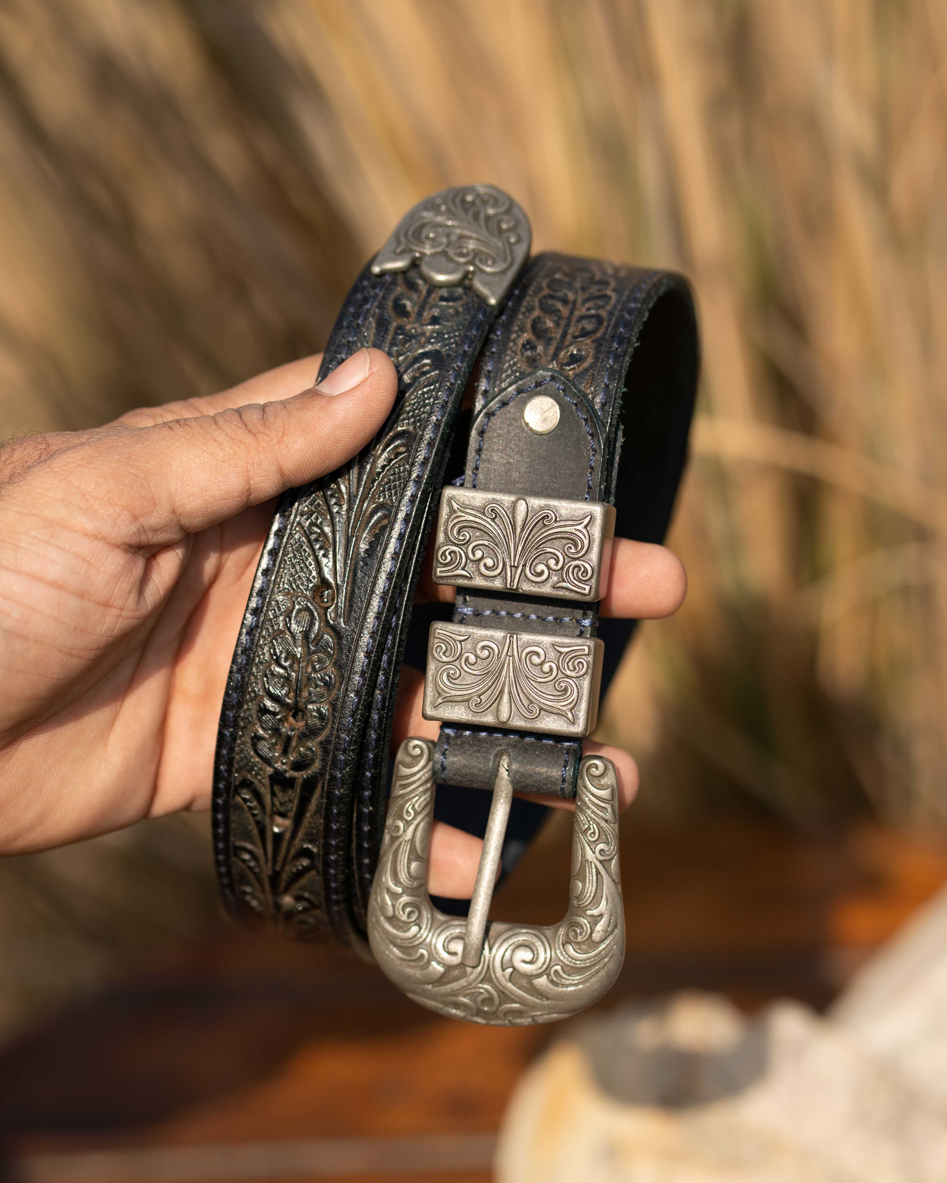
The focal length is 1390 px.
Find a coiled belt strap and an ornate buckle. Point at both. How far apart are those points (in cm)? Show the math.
Coiled belt strap: pixel (349, 582), depth ≈ 33.0 cm
Ornate buckle: pixel (496, 948), depth ≈ 31.6 cm
Difference across the image ≈ 9.0 cm
Depth difference = 33.0 - 31.6 = 1.4 cm
Total distance = √(difference across the image² + depth difference²) = √(9.0² + 1.4²) = 9.1 cm
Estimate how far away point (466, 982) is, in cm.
31.6
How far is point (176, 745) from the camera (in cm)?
39.1
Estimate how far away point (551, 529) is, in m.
0.330
